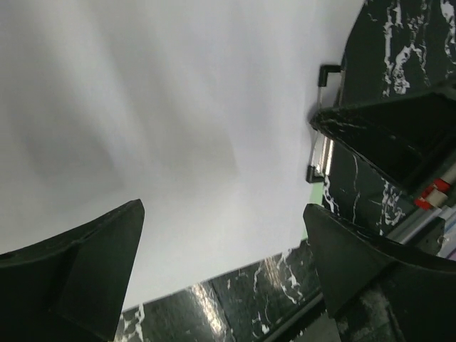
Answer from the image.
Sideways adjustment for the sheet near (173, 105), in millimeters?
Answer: Maybe 32 mm to the left.
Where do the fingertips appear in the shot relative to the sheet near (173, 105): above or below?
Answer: The fingertips appear below the sheet near (173, 105) in the shot.
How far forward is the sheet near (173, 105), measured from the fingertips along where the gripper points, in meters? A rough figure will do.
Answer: The sheet near (173, 105): 0.06 m.
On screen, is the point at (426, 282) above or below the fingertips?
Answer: In the image, the point at (426, 282) is below the fingertips.
